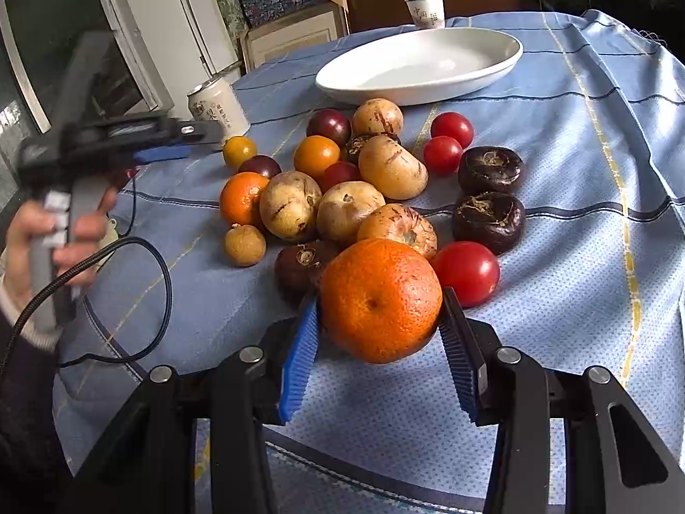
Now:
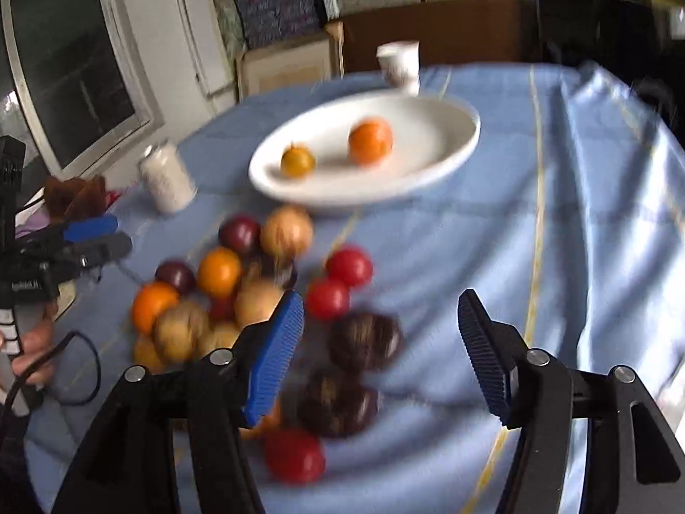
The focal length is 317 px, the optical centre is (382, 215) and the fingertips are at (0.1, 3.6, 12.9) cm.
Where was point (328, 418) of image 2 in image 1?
[492, 223]
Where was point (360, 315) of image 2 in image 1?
[485, 149]
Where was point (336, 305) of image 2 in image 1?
[455, 152]
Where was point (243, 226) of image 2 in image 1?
[331, 118]
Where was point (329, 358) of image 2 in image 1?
[462, 192]
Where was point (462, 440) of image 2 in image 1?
[599, 236]
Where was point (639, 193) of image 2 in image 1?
[657, 87]
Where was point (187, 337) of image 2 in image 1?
[304, 200]
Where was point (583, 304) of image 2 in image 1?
[642, 145]
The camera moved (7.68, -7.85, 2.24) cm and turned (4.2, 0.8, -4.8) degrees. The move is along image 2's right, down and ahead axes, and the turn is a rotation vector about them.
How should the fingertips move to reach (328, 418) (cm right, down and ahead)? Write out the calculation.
In image 1: (492, 223)
Lens distortion: too large to triangulate
Estimated depth ≈ 12.8 cm
Right of the camera ≈ -2.6 cm
Down from the camera ≈ 9.8 cm
Offset = (right, down, depth) - fingertips = (-2.6, 9.8, 12.8) - (0.1, 3.6, 12.9) = (-2.7, 6.2, -0.1) cm
Between the fingers? no
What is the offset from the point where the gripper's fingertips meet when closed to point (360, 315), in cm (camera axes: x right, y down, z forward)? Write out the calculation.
In image 1: (485, 149)
Lens distortion: small
With the camera's turn undone = (485, 149) rotated by (-4.2, -0.8, 4.8) degrees = (483, 182)
Shift in y = 182 - 315 = -133 px
Pixels from centre = 182 - 215 = -33 px
Depth = (focal length × move down - pixels from centre × move ahead) / shift = (317 × (-7.85) - (-33) × 2.24) / (-133) = (-2488.45 - (-73.92)) / (-133) = -2414.53 / (-133) = 18.2 cm
Right of the camera ≈ -1.3 cm
Down from the camera ≈ 6.0 cm
Offset = (right, down, depth) - fingertips = (-1.3, 6.0, 18.2) - (0.1, 3.6, 12.9) = (-1.4, 2.4, 5.3) cm
Between the fingers? no
